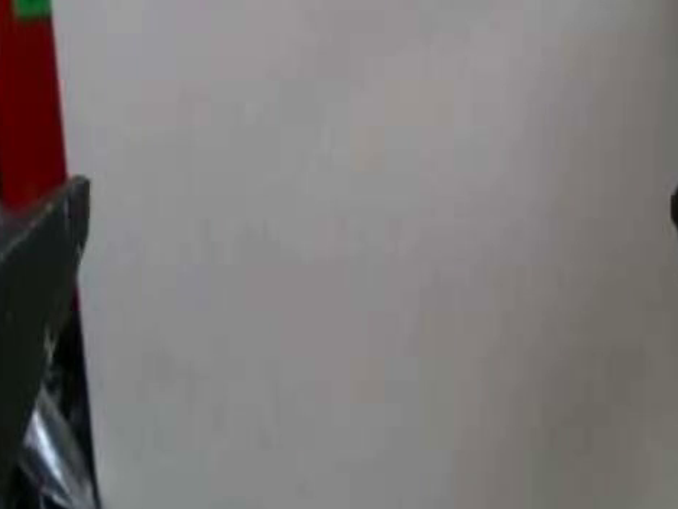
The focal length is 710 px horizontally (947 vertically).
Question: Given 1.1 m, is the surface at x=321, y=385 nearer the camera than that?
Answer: yes

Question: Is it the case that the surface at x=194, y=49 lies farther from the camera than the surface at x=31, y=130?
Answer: no

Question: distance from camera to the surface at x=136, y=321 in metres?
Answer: 0.525 m

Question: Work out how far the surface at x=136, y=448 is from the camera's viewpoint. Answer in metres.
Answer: 0.545 m

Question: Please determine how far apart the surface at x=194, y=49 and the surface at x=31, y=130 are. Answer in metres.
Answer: 0.275 m

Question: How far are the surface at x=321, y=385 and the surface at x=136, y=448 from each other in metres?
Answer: 0.155 m

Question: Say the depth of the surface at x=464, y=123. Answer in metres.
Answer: 0.448 m

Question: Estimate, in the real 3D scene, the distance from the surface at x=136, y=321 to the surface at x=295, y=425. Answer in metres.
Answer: 0.131 m

